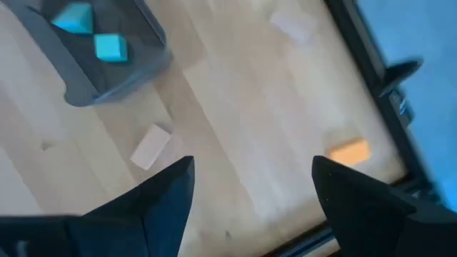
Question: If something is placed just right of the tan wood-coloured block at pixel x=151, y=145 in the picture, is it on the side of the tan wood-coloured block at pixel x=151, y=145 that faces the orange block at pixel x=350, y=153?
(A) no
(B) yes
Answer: (B) yes

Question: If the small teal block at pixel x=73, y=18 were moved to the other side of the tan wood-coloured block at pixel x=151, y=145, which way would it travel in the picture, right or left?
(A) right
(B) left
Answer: (A) right

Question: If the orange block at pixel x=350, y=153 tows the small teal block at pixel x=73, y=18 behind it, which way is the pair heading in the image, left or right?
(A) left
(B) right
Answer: (B) right

